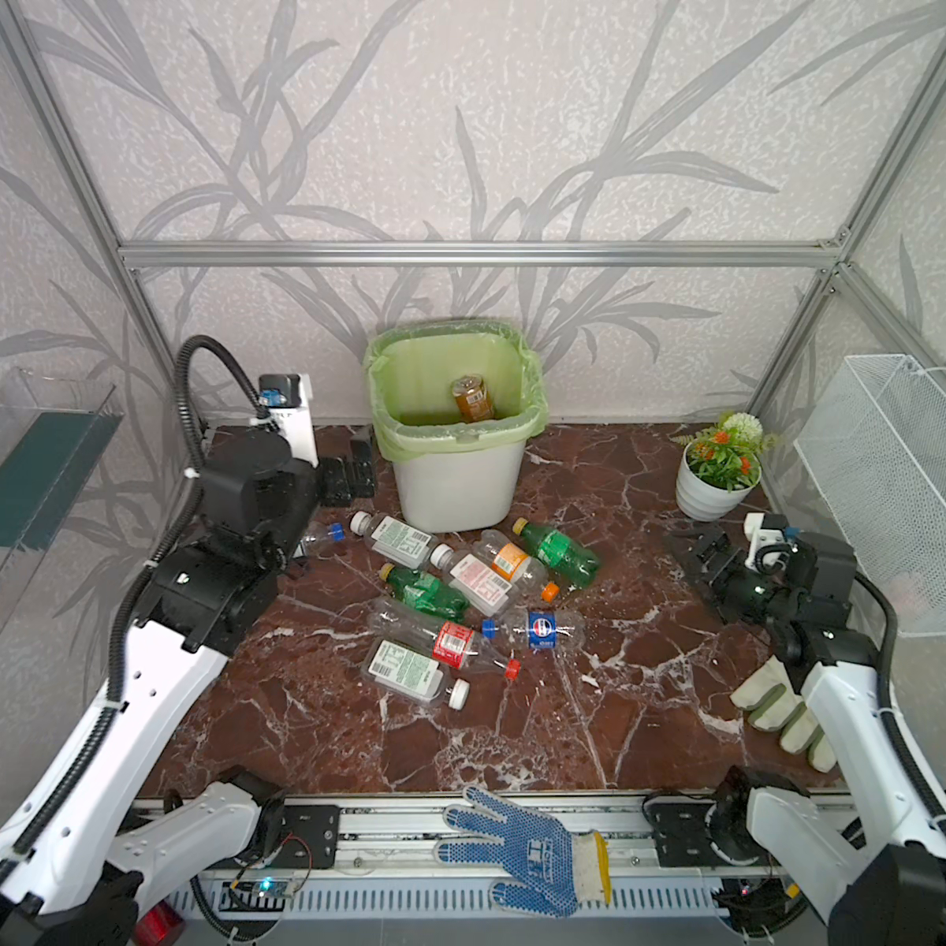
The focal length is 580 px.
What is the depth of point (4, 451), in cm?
74.8
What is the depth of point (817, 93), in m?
0.817
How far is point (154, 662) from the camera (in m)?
0.426
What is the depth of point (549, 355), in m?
1.164
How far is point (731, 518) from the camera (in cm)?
108.1
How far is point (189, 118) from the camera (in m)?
0.829
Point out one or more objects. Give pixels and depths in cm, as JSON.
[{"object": "green bottle yellow cap", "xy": [571, 564], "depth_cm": 96.2}, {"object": "green bottle", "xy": [423, 593], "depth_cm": 93.9}, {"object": "blue dotted work glove", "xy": [550, 867], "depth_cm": 72.5}, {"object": "green circuit board", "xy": [258, 891], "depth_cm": 71.5}, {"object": "white trash bin", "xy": [456, 491], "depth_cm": 101.1}, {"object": "white wire mesh basket", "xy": [937, 545], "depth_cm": 79.1}]
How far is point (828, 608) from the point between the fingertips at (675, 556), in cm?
22.0
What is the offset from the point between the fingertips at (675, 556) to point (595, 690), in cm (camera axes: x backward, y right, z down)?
-6.1, -9.7, 21.2
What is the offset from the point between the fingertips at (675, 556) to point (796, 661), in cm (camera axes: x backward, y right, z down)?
23.0, 3.4, 7.5
